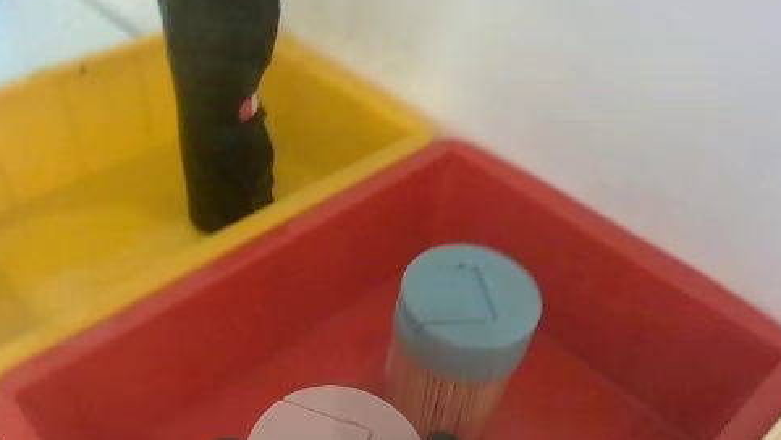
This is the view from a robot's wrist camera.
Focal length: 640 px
narrower than 90 millimeters, the grey-blue lid?
Yes.

Compute the depth of the grey-blue lid in camera coordinates. (in mm) Roughly is fine.
Estimated at 219 millimeters.

